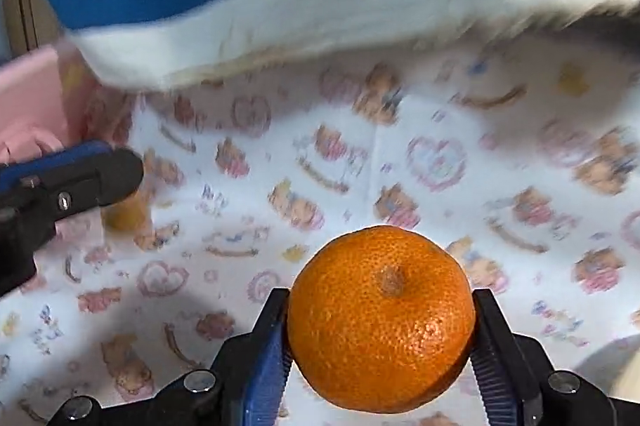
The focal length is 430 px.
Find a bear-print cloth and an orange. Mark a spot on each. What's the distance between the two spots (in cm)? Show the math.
Bear-print cloth: at (621, 196), depth ≈ 20.1 cm
Orange: at (379, 307), depth ≈ 9.7 cm
Offset in the image plane ≈ 12.8 cm
Depth offset = 20.1 − 9.7 = 10.4 cm
Distance = √(offset in the image plane² + depth offset²) = √(12.8² + 10.4²) = 16.5 cm
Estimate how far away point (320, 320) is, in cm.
9.8
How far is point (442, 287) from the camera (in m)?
0.101
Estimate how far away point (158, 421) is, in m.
0.061
